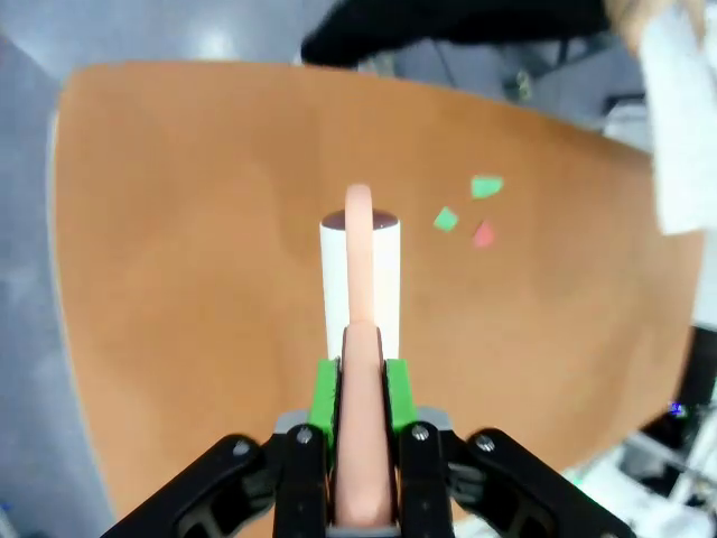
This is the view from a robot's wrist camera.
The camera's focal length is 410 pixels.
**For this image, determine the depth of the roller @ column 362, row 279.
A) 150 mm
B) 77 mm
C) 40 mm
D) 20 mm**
A

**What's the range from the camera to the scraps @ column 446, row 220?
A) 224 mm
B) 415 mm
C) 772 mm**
B

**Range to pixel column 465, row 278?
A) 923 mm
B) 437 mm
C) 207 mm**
B

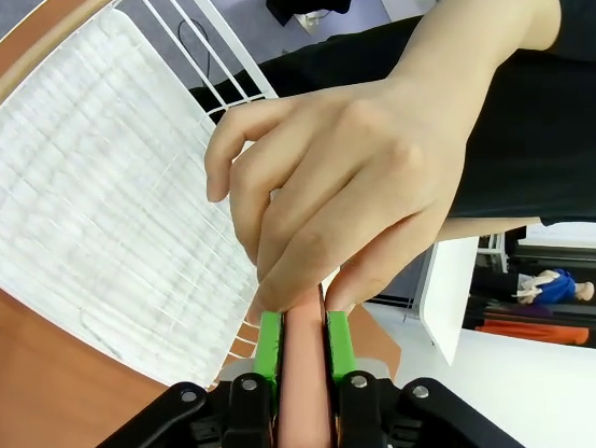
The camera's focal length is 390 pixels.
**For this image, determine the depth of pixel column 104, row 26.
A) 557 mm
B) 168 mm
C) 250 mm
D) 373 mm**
D

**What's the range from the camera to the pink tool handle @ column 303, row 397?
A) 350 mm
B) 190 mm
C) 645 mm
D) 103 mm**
D

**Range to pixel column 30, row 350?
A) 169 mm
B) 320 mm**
B

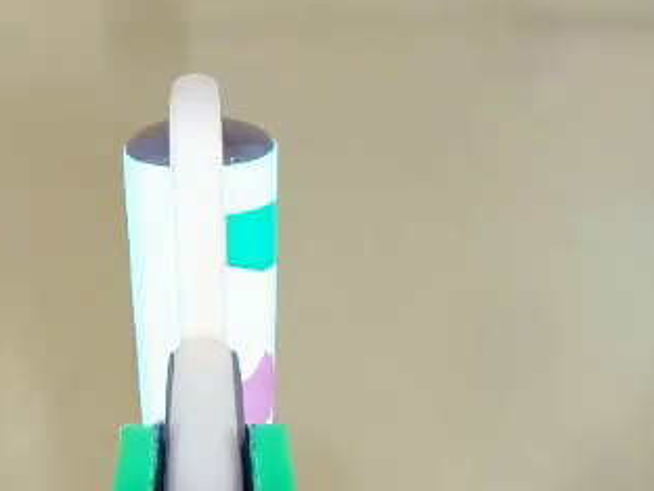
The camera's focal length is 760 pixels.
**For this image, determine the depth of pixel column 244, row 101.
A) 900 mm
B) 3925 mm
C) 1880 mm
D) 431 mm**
D

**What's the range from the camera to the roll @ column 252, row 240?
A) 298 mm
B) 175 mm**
B

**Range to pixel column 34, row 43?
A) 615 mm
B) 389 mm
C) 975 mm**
B

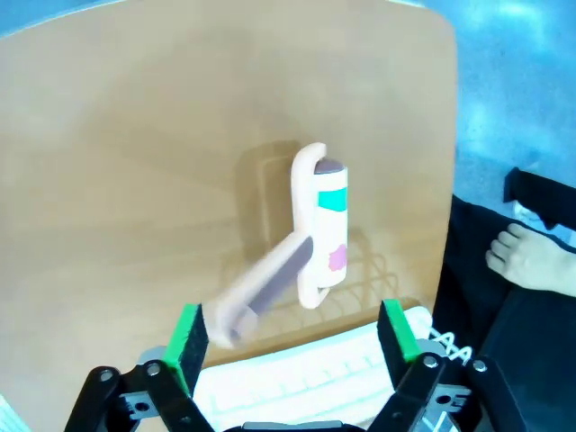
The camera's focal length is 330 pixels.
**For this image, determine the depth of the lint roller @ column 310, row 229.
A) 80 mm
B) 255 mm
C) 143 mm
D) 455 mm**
B

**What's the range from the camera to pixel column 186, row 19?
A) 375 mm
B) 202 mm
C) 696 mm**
B

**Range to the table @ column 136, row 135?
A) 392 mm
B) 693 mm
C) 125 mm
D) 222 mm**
D

